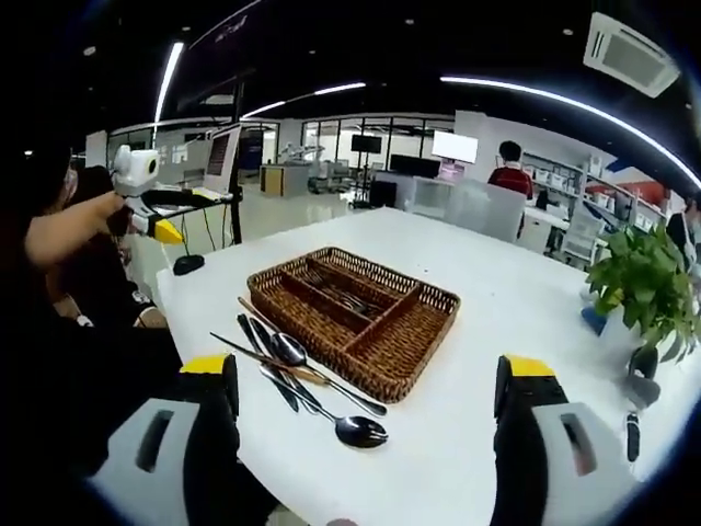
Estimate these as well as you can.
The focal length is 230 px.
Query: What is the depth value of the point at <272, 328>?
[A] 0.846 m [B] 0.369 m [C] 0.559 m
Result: [B] 0.369 m
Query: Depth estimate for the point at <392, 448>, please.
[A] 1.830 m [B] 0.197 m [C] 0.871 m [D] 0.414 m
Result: [B] 0.197 m
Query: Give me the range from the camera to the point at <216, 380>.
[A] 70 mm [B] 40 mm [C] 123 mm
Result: [A] 70 mm
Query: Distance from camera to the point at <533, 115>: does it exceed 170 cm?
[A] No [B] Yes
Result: [B] Yes
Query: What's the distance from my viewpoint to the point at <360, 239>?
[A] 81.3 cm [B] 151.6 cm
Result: [A] 81.3 cm
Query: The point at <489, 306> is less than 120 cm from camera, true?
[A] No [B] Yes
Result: [B] Yes
